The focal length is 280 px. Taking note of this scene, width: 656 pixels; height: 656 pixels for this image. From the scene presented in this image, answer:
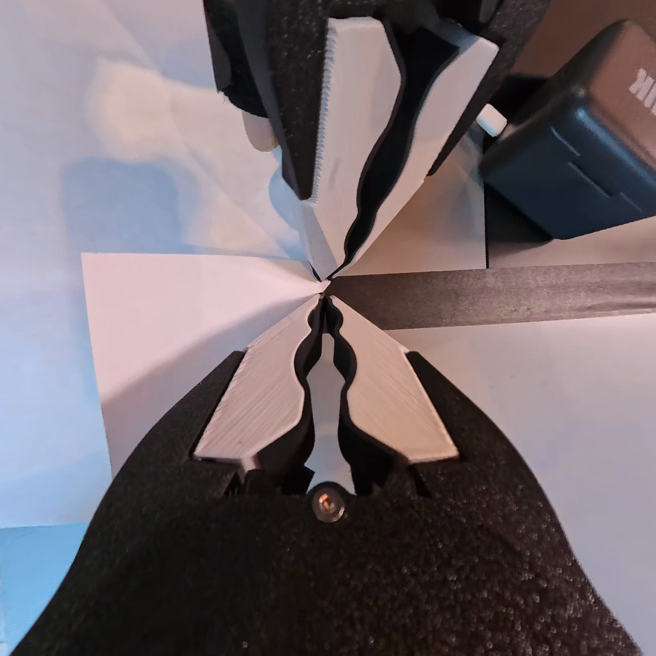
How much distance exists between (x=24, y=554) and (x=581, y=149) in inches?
12.73

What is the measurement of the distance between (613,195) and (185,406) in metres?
0.198

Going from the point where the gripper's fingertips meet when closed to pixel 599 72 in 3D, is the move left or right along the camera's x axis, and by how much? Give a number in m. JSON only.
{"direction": "right", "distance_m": 0.106}

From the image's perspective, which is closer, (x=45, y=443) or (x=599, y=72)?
(x=599, y=72)

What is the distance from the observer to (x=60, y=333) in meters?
0.136

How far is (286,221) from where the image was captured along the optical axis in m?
0.151

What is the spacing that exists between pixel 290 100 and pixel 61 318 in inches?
5.97

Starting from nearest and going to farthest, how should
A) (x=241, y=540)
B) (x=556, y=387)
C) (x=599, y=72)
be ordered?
(x=241, y=540) → (x=599, y=72) → (x=556, y=387)

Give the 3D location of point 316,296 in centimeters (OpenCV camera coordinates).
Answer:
(-0.5, -1.5, 13.1)

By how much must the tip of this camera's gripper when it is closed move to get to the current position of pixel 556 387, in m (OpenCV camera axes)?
(0.150, 0.053, 0.028)

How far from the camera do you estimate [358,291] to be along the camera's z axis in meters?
0.159

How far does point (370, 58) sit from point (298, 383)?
83 millimetres

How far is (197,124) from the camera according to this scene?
0.466ft

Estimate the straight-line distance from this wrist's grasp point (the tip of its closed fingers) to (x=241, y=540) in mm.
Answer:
118

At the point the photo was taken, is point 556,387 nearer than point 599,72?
No

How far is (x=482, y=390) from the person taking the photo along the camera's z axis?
0.173m

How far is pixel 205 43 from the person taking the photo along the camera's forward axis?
14.1 centimetres

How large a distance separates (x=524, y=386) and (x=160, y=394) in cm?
21.6

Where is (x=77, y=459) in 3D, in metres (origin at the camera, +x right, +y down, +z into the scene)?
(-0.127, 0.067, 0.139)

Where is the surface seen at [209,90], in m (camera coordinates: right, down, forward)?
(-0.061, -0.123, 0.142)

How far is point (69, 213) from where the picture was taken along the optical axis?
0.443 ft

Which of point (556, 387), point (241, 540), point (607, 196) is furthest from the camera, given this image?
point (556, 387)

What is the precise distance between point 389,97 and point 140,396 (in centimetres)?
16.2

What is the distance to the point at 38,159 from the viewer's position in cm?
13.2

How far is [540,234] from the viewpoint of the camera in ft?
0.571

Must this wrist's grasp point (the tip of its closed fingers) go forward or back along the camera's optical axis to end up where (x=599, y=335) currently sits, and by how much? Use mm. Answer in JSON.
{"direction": "forward", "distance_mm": 31}

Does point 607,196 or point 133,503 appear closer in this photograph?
point 133,503
